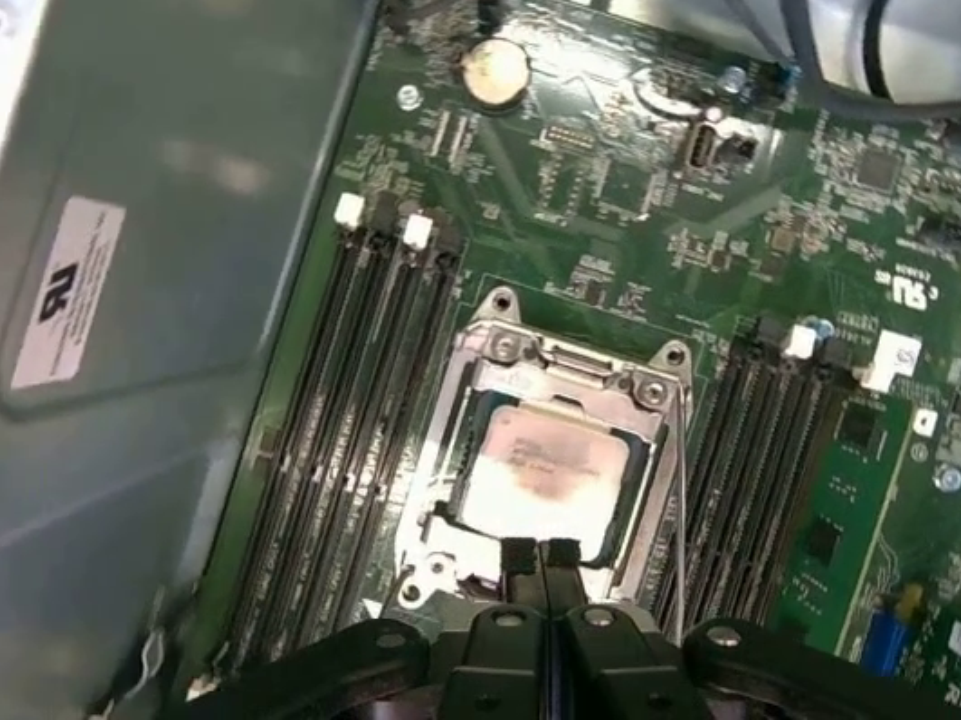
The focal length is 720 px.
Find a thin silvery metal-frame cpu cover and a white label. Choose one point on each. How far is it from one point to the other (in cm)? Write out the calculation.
Thin silvery metal-frame cpu cover: at (561, 368), depth ≈ 21.6 cm
White label: at (67, 295), depth ≈ 11.1 cm
Gap in the image plane ≈ 8.9 cm
Depth gap = 21.6 - 11.1 = 10.5 cm
Distance = √(gap in the image plane² + depth gap²) = √(8.9² + 10.5²) = 13.8 cm
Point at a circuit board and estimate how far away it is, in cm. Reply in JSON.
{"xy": [648, 214], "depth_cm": 22.2}
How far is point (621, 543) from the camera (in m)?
0.216
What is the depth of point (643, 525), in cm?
21.9
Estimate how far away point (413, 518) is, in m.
0.219
